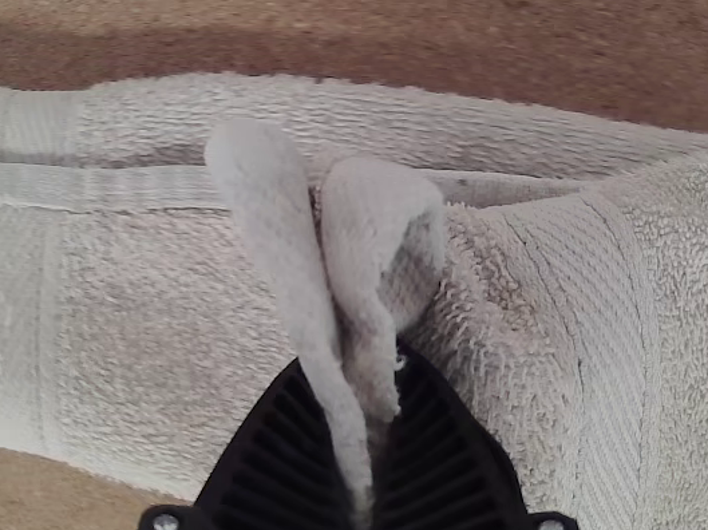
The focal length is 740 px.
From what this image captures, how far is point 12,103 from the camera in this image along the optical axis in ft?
0.55

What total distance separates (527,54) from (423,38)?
2.7cm

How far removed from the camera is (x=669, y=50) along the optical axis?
175mm

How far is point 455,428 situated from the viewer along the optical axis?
0.11 metres

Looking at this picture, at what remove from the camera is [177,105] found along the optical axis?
0.17 metres

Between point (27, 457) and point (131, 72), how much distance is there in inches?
4.49

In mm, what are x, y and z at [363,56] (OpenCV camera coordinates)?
(2, -51, 177)

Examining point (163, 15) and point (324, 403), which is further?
point (163, 15)

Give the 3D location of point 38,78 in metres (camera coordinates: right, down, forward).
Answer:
(-0.086, -0.051, 0.177)

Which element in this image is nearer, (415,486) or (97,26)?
(415,486)

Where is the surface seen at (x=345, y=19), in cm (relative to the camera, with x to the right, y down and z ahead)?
(-0.2, -6.1, 17.6)

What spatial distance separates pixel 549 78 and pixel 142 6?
0.351 ft

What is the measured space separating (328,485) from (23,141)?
0.12 m

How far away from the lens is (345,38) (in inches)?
6.93

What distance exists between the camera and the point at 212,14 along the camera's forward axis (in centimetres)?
17.6

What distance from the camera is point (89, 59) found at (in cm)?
17.6

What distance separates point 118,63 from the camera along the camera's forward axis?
17.7cm

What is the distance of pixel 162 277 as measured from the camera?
165 mm

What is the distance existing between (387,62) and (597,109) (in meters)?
0.06

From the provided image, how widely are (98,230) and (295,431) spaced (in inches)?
3.09

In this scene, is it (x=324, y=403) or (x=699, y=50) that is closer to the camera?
(x=324, y=403)
